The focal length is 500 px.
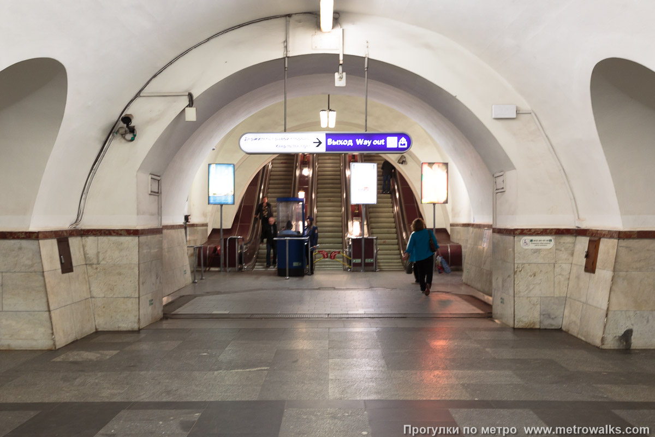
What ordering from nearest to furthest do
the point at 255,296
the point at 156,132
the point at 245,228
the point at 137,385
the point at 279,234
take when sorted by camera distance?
the point at 137,385 < the point at 156,132 < the point at 255,296 < the point at 279,234 < the point at 245,228

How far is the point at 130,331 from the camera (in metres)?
6.32

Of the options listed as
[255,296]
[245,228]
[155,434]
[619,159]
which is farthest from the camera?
[245,228]

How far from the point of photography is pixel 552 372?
4527 mm

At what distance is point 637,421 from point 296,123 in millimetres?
12513

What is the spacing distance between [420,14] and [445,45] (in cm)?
65

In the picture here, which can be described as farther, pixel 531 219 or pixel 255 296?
pixel 255 296

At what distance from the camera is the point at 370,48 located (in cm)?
652

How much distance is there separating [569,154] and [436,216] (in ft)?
30.3

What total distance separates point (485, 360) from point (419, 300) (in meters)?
3.40

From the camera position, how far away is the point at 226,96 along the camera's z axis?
7316mm

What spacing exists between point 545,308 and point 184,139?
18.0 ft

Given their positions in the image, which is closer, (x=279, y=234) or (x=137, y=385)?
(x=137, y=385)

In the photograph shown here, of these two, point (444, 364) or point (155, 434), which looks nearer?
point (155, 434)

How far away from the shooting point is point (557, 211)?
6.33 metres

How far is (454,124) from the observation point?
24.6 feet

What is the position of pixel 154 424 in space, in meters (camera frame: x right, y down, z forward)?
(-1.17, 1.39, 3.37)

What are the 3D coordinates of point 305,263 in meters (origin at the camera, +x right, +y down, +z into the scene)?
(-0.53, 1.10, 12.22)

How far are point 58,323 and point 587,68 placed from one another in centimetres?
617

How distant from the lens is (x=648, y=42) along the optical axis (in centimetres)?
396

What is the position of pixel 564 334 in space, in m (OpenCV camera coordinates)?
(2.91, 1.42, 6.11)

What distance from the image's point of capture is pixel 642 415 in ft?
11.5

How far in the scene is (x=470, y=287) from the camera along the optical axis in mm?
9891
